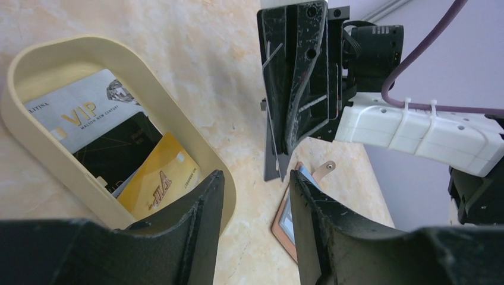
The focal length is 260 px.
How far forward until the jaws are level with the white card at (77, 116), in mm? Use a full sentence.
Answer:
The approach depth from the fingertips to the white card at (77, 116) is about 59 millimetres.
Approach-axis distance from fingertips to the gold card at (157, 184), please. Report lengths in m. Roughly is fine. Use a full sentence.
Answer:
The forward distance from the fingertips along the gripper's pointing direction to the gold card at (157, 184) is 0.03 metres.
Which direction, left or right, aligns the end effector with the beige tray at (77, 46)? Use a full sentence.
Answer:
With respect to the fingers, the beige tray at (77, 46) is located on the left.
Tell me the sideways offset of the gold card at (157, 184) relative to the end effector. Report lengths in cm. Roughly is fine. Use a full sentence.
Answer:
The lateral move that lines the hand up with the gold card at (157, 184) is 8 centimetres to the left.
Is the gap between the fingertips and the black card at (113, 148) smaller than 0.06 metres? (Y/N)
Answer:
N
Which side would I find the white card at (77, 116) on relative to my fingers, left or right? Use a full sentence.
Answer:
To bring the tool in line with the white card at (77, 116), nudge it left.
